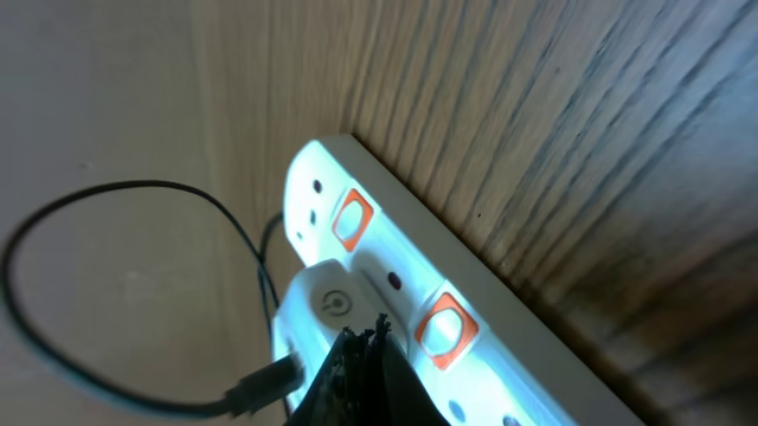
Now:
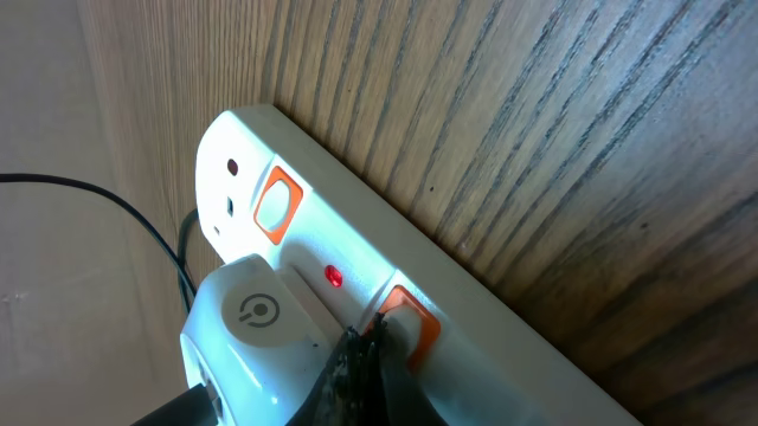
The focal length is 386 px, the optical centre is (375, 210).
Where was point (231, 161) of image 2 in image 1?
[316, 181]
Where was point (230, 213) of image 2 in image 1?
[312, 223]
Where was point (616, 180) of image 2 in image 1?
[626, 222]
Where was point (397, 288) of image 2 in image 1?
[445, 294]
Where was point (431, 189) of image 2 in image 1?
[478, 216]
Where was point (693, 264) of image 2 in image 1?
[688, 295]
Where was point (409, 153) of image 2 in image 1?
[461, 184]
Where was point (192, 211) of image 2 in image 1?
[276, 215]
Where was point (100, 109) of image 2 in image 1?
[202, 122]
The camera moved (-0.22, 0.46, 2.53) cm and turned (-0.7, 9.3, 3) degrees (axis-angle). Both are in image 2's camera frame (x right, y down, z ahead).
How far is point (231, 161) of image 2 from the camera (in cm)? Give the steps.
Same point in image 1: (316, 181)
Lens distortion: small
Corrected for the turn = (316, 181) rotated by (0.7, -9.3, -3) degrees = (248, 180)
Shift in y = 180 - 161 = 19 px
Pixels from centre = 180 - 210 = -30 px
Depth = (focal length × move down - pixels from centre × move ahead) / shift = (386 × 0.46 - (-30) × 2.53) / 19 = (177.56 - (-75.9)) / 19 = 253.46 / 19 = 13.3 cm
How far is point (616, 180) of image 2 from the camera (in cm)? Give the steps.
Same point in image 1: (626, 222)
Lens distortion: small
Corrected for the turn = (626, 222) rotated by (0.7, -9.3, -3) degrees = (545, 206)
Shift in x = 545 - 616 = -71 px
Pixels from centre = 545 - 375 = 170 px
Depth = (focal length × move right - pixels from centre × move ahead) / shift = (386 × (-0.22) - 170 × 2.53) / (-71) = (-84.92 - 430.1) / (-71) = -515.02 / (-71) = 7.3 cm
